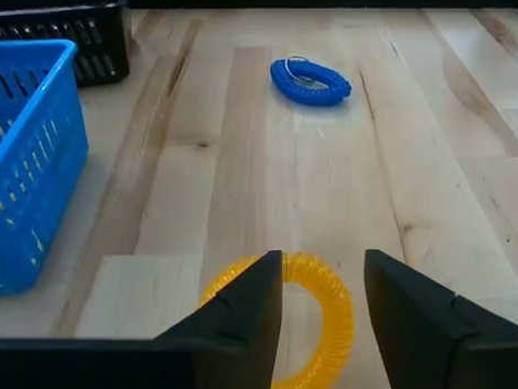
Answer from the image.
If the camera pans right, does the blue basket at (7, 102) leave the frame later or earlier than whatever is at the centre right now?
Earlier
If the photo were rotated a quarter turn clockwise, would the blue basket at (7, 102) end up nearer the bottom or top?
Top
